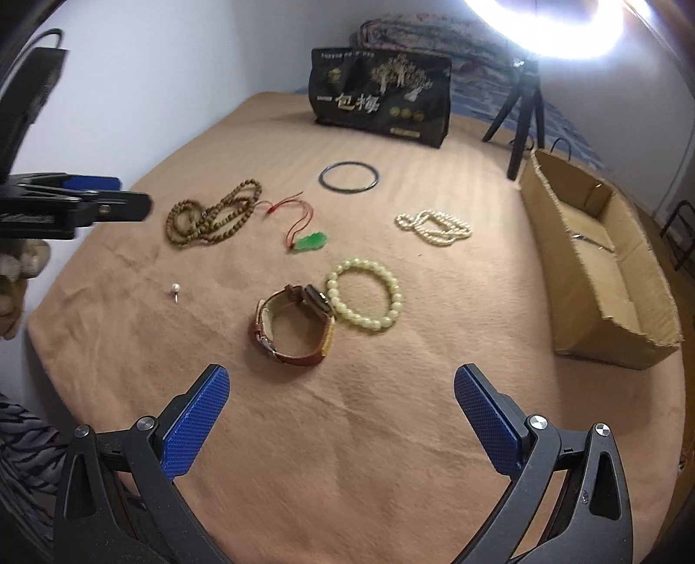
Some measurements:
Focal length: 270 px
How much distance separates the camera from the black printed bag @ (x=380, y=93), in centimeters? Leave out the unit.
33.2
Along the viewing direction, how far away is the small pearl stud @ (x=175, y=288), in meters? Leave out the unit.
0.217
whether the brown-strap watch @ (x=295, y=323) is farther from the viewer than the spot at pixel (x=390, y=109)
No.
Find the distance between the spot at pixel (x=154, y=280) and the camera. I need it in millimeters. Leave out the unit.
231
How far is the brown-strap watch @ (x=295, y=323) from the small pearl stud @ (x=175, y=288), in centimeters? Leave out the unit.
12.7
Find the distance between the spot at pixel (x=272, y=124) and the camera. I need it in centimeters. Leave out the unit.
43.0
